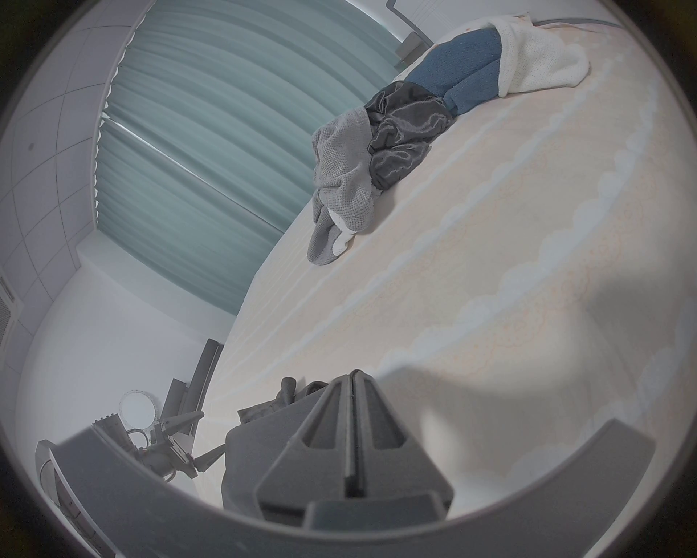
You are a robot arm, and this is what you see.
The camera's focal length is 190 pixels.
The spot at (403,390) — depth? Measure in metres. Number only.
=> 0.096
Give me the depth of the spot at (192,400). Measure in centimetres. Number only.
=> 147.0
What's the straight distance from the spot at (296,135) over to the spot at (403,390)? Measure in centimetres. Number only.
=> 151.2
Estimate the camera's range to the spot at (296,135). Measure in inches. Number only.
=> 43.1
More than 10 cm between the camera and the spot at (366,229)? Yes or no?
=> Yes
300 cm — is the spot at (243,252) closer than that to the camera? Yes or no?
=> Yes
